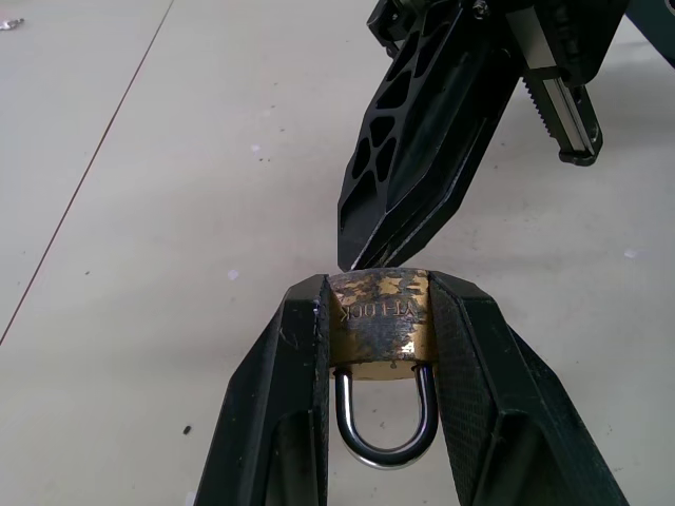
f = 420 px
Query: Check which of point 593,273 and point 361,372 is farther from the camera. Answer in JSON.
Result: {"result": "point 593,273"}
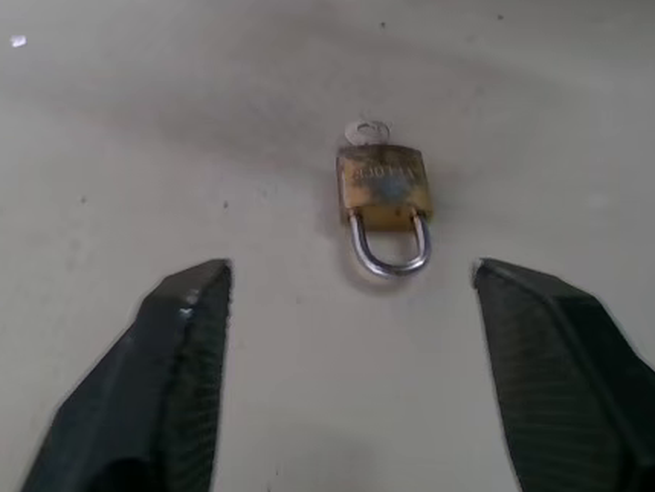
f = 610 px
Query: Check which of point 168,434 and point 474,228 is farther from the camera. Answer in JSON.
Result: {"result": "point 474,228"}
